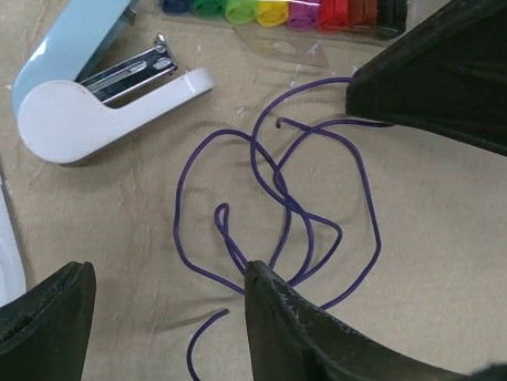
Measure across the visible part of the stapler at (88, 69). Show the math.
True span ≈ 4.1 cm
Edge pixels: (54, 24), (134, 130)
Span in the image = √((134 − 54)² + (130 − 24)²) = 133 px
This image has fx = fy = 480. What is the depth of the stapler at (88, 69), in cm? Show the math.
Depth = focal length × true span ÷ span in the image = 480 × 4.1 ÷ 133 = 14.8 cm
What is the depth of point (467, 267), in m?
0.213
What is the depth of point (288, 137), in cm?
19.1
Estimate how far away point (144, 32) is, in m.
0.177
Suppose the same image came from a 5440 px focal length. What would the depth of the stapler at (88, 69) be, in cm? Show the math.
Depth = focal length × true span ÷ span in the image = 5440 × 4.1 ÷ 133 = 167.7 cm
